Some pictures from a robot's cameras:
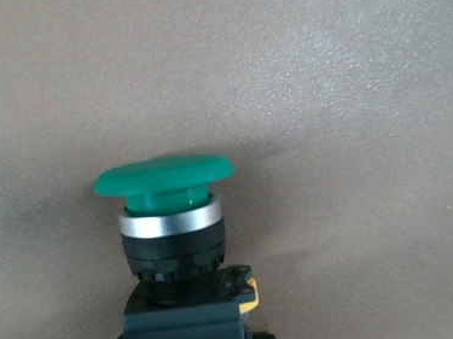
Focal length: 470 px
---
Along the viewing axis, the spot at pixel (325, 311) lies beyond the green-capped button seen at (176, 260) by 0.9 in.
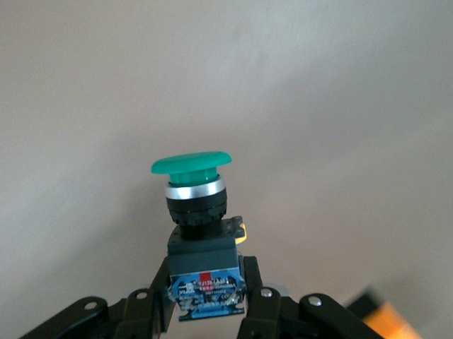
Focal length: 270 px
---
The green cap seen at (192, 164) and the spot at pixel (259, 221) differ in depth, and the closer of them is the green cap seen at (192, 164).
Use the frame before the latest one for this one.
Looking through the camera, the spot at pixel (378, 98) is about 5.8 in away.
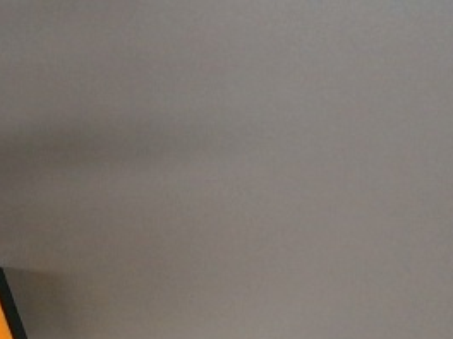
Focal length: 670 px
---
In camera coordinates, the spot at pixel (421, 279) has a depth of 23.0 in.
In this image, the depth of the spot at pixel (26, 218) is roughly 21.0 in.
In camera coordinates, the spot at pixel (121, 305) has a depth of 22.4 in.
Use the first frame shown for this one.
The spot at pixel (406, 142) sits 5.8 in from the camera.
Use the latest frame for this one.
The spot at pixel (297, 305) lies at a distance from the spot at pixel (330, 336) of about 1.8 in.
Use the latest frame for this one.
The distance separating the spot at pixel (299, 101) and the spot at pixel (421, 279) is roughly 7.8 in.
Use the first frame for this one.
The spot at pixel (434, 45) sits 5.7 in from the camera.
